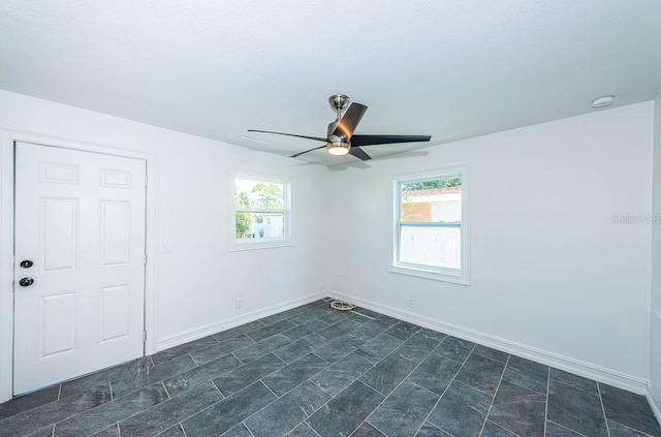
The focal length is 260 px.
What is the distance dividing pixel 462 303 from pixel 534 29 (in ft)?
9.54

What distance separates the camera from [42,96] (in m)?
2.26

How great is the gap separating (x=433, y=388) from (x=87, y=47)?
11.7 feet

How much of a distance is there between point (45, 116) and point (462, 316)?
189 inches

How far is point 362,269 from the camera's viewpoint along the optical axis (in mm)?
4480

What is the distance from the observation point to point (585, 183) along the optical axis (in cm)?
256

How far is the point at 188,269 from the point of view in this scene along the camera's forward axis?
10.6 ft

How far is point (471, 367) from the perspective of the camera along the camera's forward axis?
8.82 ft

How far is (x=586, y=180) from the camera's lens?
2.55 meters

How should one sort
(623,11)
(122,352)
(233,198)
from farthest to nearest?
(233,198)
(122,352)
(623,11)

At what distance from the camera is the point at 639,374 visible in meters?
2.30

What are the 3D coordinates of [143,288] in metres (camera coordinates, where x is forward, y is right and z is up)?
(2.88, -2.04, -0.76)

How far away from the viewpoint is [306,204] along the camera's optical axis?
4.65 m

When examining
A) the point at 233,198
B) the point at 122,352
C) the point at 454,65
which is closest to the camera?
the point at 454,65

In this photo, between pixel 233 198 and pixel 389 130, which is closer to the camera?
pixel 389 130

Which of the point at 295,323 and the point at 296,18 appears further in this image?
the point at 295,323

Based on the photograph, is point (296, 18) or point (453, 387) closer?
point (296, 18)

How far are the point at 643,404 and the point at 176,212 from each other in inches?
187

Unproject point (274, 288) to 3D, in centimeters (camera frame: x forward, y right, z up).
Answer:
(415, -88, -110)

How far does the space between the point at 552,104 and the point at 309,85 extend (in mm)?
2137

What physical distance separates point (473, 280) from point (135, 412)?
11.7 ft

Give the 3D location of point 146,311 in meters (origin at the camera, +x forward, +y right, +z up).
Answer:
(2.90, -2.02, -1.02)

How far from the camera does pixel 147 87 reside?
2074mm
